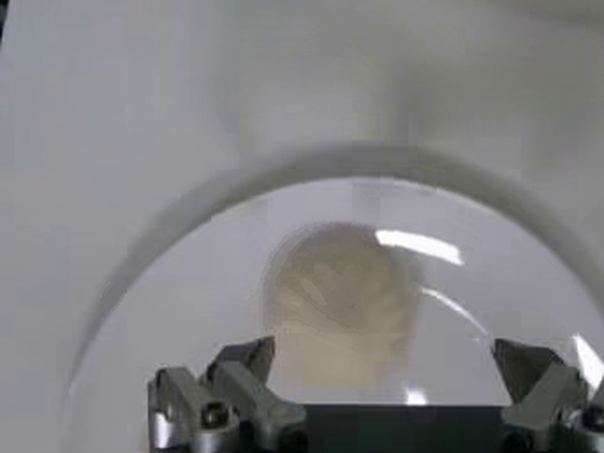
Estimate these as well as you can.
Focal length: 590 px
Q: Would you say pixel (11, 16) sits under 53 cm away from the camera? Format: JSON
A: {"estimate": true}
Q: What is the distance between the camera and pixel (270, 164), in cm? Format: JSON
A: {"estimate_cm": 34.2}
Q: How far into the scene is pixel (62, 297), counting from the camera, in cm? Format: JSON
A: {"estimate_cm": 33.8}
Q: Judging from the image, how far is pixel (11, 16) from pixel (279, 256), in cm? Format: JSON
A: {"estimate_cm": 20.6}
